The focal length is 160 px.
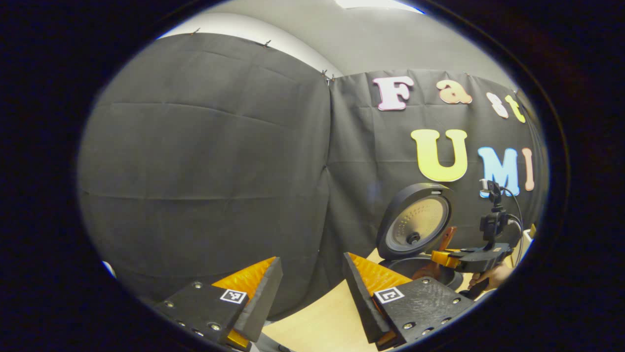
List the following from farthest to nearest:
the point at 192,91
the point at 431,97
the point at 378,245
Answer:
1. the point at 431,97
2. the point at 192,91
3. the point at 378,245

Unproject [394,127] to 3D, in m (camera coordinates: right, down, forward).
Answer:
(0.491, -0.331, 0.810)

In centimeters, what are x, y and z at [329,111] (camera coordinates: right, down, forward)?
(12.2, -53.6, 107.3)

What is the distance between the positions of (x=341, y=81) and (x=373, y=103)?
1.326 ft

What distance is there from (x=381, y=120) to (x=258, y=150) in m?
0.741

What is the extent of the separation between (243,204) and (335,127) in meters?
0.789

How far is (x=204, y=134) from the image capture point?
48.7cm

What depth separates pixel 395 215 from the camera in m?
0.334

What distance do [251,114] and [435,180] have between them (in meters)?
0.990

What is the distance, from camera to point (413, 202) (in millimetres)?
318

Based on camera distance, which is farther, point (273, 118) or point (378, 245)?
point (273, 118)

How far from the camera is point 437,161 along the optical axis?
646mm

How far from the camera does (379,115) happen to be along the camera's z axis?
2.852 feet

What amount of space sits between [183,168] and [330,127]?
3.016 ft

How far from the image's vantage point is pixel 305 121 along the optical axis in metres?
0.896

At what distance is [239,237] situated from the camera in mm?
567

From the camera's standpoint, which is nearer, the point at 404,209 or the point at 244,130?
the point at 404,209

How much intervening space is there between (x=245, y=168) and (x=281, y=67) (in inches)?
30.65

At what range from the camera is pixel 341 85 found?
3.459 feet

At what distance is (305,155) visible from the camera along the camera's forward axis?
2.878 feet

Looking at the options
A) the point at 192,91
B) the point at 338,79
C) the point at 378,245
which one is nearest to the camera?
the point at 378,245

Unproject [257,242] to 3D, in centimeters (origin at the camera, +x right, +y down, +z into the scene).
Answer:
(-24.8, 34.1, 62.0)

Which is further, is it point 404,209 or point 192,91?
point 192,91
